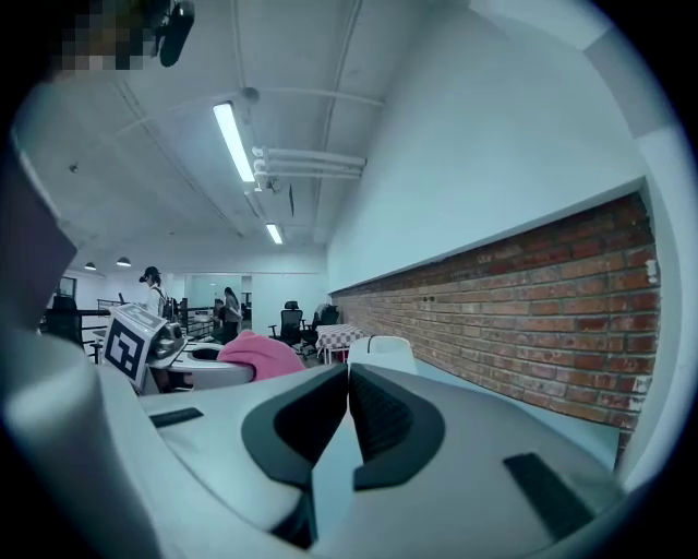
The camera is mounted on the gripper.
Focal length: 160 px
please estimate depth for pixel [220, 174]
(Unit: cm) About 207.6 centimetres
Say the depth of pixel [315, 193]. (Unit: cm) About 278.7 centimetres
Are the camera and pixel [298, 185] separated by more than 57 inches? Yes
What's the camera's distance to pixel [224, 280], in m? About 4.455 metres
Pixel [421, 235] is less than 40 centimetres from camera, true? No
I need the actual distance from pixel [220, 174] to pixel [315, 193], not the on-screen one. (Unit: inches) About 68.3 inches
